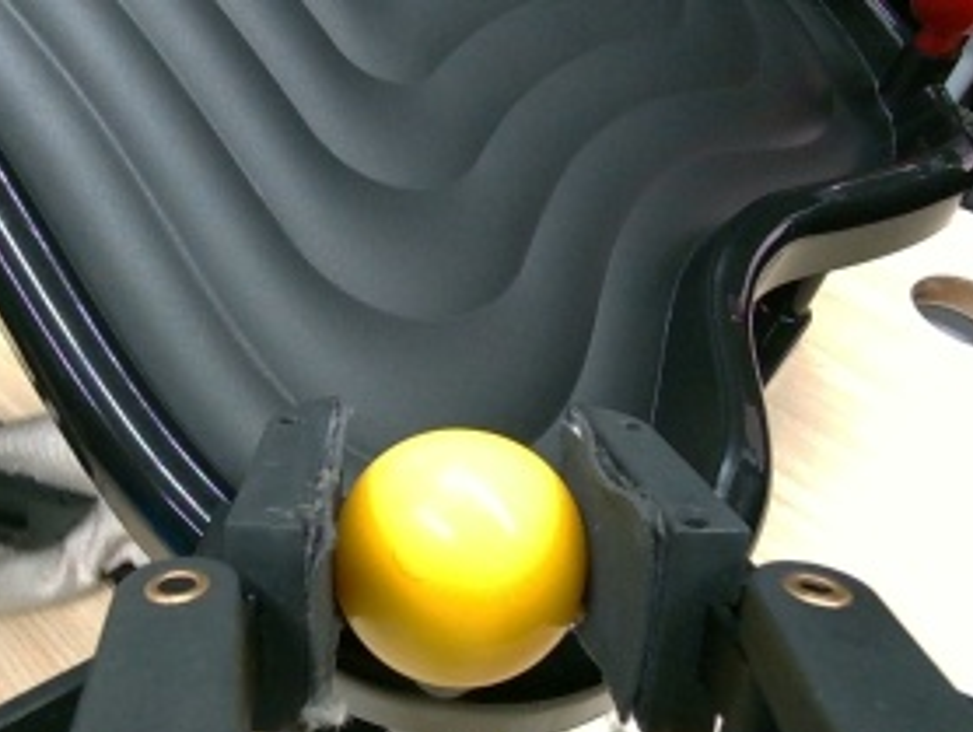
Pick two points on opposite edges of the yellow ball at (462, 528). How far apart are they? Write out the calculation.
True span ≈ 3.1 cm
Edges: (462, 429), (462, 691)
Span in pixels = 691 − 429 = 262 px
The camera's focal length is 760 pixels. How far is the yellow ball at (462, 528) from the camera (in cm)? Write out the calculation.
Distance = focal length × true span ÷ span in pixels = 760 × 3.1 ÷ 262 = 9.0 cm
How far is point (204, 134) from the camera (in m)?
0.155
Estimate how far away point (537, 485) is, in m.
0.091
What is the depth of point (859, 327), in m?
0.329
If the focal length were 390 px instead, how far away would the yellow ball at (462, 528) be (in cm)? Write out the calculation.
Distance = focal length × true span ÷ span in pixels = 390 × 3.1 ÷ 262 = 4.6 cm
